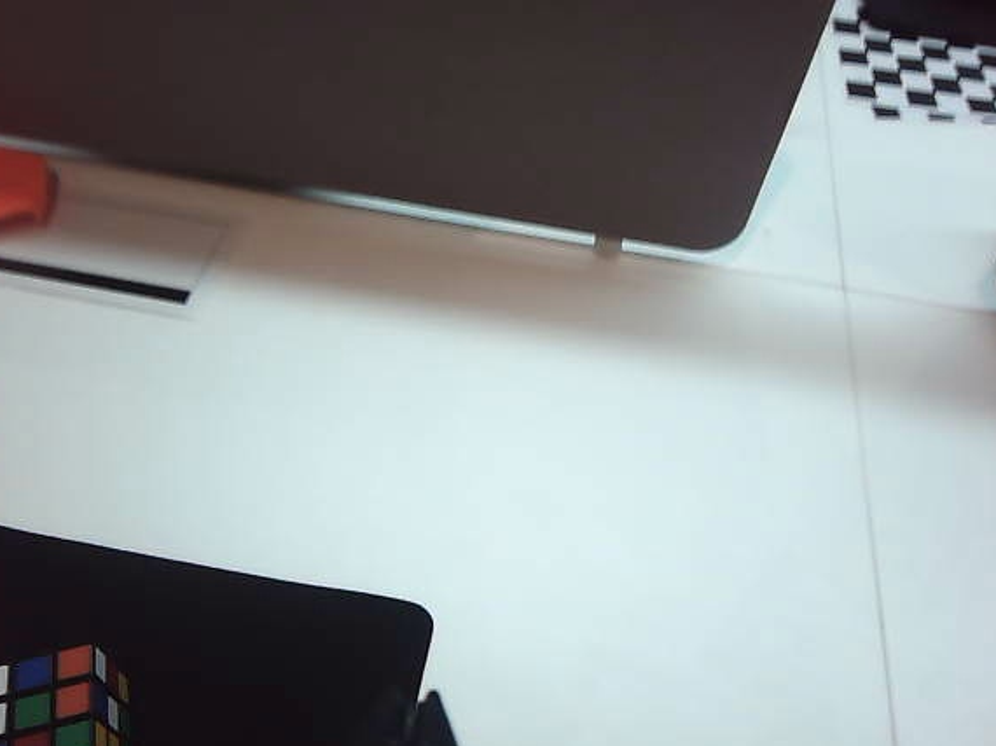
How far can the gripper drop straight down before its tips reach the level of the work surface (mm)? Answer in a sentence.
The tips are 365 millimetres up.

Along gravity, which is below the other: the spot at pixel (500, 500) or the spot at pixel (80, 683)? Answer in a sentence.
It's the spot at pixel (500, 500).

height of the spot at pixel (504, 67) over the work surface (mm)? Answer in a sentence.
Its height is 162 millimetres.

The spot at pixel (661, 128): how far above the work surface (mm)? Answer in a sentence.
Its height is 134 millimetres.

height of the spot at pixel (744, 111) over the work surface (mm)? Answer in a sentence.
Its height is 157 millimetres.

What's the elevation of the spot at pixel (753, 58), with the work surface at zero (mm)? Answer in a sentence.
Its height is 194 millimetres.

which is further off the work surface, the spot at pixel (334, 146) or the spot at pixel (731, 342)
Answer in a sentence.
The spot at pixel (334, 146) is higher.

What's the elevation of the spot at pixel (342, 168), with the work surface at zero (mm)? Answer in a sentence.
Its height is 53 millimetres.

